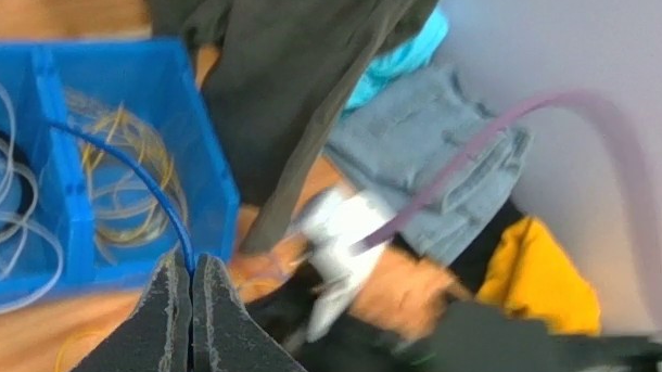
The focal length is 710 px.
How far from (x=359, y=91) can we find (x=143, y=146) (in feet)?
1.025

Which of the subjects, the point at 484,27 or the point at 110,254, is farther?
the point at 484,27

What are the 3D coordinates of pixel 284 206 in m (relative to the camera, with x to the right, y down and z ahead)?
(-0.047, 0.020, 0.684)

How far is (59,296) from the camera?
0.642 meters

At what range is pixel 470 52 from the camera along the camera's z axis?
0.995 m

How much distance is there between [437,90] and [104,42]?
46.2 centimetres

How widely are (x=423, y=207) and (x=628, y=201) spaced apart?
23.8cm

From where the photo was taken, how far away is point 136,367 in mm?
83

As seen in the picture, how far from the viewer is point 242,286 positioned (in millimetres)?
741

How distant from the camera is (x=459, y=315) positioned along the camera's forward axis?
0.373m

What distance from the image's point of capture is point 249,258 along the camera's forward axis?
0.763 m

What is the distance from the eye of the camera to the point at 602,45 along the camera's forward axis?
0.868 metres

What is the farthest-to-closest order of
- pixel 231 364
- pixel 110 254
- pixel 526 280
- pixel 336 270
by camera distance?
1. pixel 526 280
2. pixel 110 254
3. pixel 336 270
4. pixel 231 364

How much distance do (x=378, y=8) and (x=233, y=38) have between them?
7.95 inches

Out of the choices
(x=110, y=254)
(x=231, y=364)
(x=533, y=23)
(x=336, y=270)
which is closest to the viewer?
(x=231, y=364)

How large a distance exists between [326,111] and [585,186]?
1.511 feet

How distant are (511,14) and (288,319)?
0.644 m

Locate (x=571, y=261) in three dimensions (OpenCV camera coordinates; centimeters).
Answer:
(30.1, 9.8, 98.0)

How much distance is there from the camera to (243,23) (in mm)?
683

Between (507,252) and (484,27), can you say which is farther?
(484,27)

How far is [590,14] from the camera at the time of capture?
2.848 ft

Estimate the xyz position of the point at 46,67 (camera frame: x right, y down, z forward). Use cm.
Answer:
(-27.3, -11.4, 64.0)
